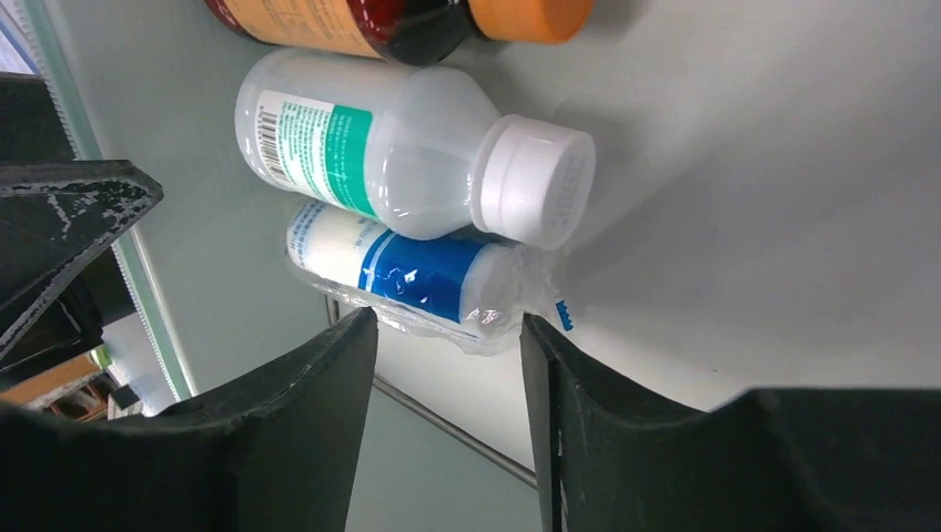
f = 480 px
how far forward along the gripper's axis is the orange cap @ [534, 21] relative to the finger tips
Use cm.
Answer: 1.1 centimeters.
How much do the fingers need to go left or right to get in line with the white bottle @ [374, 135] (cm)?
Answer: Left 1.6 centimeters.
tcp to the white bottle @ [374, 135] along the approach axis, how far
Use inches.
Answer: 0.6 inches.
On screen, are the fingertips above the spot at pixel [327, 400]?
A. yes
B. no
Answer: A
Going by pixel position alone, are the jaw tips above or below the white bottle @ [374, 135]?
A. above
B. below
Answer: B
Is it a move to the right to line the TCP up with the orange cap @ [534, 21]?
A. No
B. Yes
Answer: B
